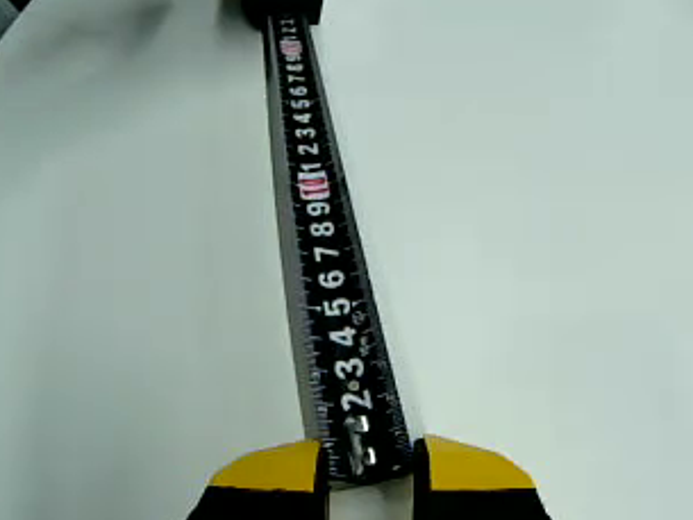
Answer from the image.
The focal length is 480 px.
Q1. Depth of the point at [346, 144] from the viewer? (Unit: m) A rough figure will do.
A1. 0.20 meters

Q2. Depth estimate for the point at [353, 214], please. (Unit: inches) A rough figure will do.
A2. 7 inches

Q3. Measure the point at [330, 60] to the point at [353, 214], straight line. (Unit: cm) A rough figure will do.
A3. 11 centimeters

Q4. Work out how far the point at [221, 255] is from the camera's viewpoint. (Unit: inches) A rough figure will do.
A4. 7 inches

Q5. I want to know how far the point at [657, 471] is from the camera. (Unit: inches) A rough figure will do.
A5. 5 inches

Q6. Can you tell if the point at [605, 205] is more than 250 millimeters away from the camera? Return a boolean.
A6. false

